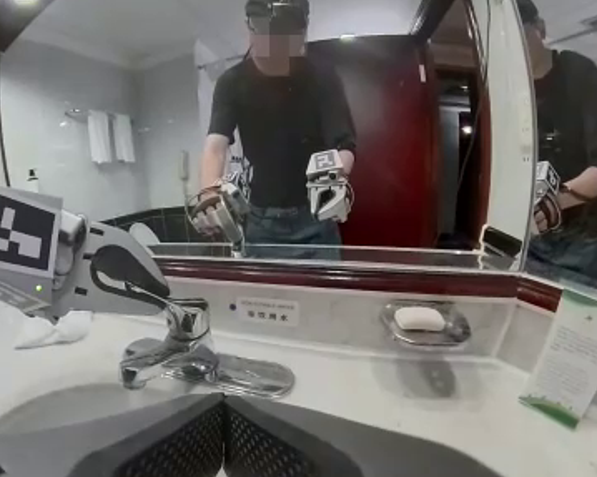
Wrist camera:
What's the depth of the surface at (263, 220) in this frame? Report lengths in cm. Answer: 104.3 centimetres.
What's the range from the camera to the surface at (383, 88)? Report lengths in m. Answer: 1.408 metres.
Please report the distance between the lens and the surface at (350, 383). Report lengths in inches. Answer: 11.9 inches.
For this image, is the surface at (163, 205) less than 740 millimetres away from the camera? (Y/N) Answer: N.
